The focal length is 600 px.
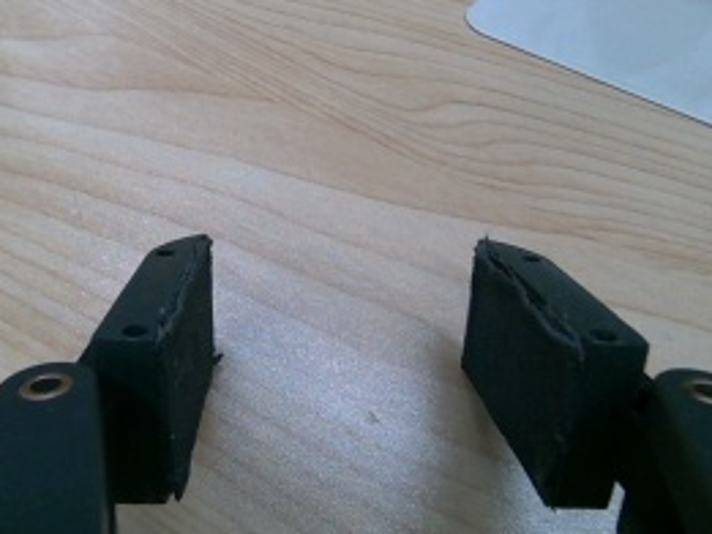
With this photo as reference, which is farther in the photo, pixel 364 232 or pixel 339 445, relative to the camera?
pixel 364 232

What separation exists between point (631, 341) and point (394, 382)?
47 mm

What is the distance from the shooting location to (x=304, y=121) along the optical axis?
14.5cm

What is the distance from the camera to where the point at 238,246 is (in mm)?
121

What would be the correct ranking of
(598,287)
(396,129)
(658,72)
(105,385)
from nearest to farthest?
(105,385) → (598,287) → (396,129) → (658,72)

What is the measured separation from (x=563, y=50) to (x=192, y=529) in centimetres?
15.3

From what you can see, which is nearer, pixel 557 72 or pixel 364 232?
pixel 364 232

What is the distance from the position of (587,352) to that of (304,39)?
12.6 cm

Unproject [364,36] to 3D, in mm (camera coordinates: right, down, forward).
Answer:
(2, -64, 167)

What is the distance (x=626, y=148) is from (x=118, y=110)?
0.405 feet

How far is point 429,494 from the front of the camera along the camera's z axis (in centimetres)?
9.7

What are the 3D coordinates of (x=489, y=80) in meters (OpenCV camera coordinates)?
(0.034, -0.049, 0.160)

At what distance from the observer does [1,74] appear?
145 mm

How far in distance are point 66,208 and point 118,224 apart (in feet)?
0.041

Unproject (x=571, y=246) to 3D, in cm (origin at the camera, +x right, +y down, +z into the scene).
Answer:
(4.5, -0.4, 13.0)

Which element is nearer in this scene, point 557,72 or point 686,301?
point 686,301

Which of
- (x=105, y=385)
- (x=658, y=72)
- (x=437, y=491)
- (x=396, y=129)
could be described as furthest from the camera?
(x=658, y=72)

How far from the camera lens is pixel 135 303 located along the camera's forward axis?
0.238 ft

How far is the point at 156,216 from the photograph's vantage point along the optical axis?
0.123 m

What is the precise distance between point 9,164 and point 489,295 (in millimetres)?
109

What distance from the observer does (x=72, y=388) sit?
2.45 inches

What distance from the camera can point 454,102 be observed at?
0.504ft

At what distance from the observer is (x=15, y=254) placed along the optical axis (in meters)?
0.114
